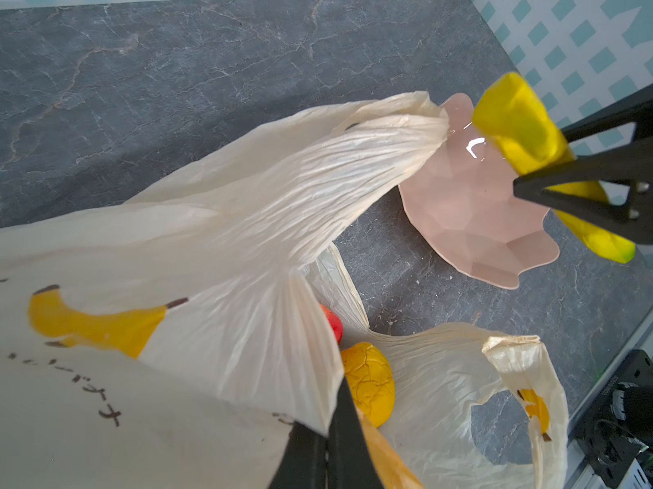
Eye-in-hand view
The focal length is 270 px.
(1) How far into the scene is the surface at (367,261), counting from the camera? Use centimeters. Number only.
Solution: 34.1
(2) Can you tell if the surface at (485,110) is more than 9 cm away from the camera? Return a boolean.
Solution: true
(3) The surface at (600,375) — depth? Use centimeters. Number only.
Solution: 40.1
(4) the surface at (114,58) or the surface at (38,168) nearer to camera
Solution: surface at (38,168)
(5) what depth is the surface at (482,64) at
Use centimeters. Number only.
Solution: 54.4
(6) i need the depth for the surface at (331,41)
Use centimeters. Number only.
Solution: 43.4
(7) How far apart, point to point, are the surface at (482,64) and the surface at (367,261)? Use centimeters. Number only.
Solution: 48.6
